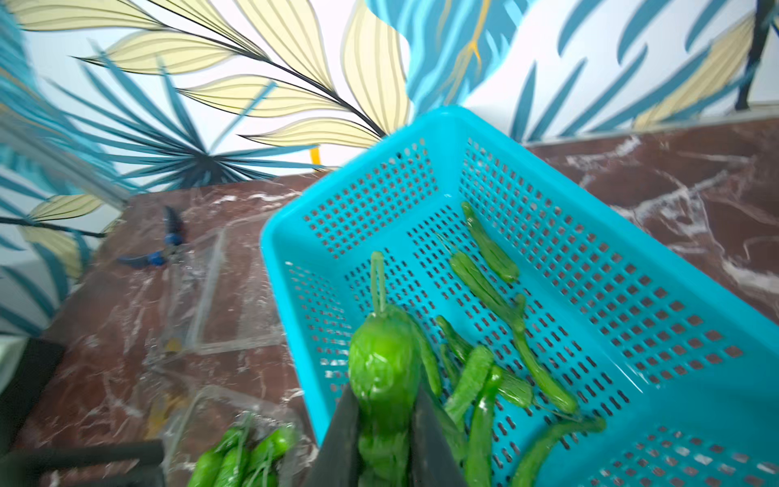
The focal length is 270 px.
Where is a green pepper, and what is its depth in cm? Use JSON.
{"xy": [501, 264], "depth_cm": 29.7}
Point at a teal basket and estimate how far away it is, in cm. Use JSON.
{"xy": [661, 350], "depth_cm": 20.3}
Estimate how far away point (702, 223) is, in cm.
28.4
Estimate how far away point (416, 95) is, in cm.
38.0
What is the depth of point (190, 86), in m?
0.403
